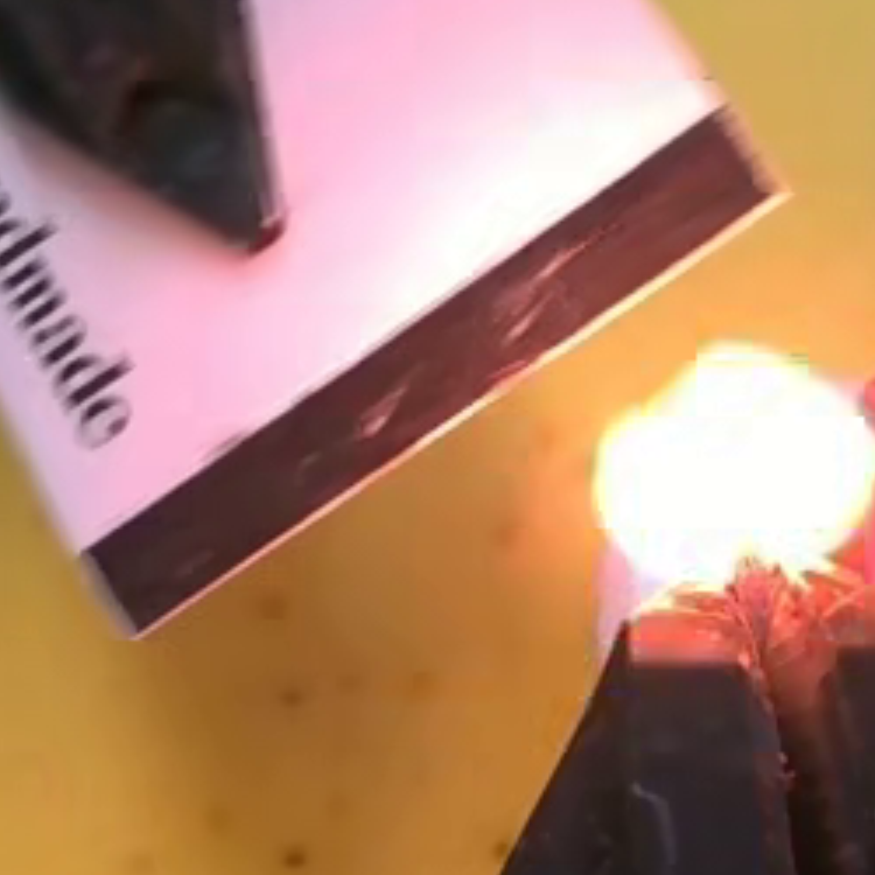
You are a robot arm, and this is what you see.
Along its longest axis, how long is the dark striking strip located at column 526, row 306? around 7.7 cm
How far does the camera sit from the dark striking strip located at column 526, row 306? around 13.8 cm
